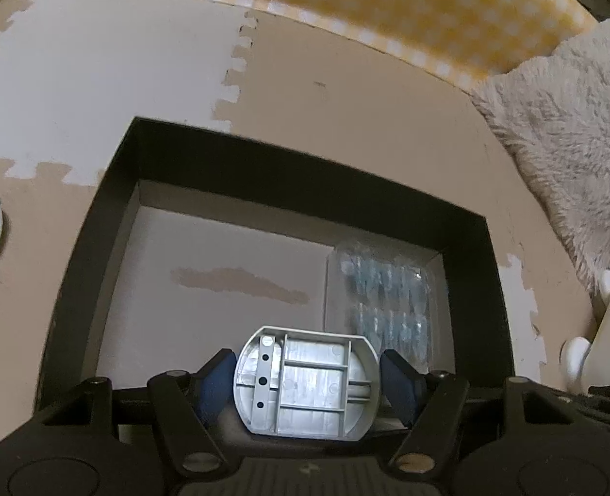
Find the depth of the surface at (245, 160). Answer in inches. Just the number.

6.8

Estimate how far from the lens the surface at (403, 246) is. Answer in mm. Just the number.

223

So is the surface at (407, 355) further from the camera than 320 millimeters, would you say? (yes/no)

No

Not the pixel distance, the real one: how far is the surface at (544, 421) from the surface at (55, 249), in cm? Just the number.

23.1

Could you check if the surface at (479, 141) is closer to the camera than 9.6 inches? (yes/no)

No

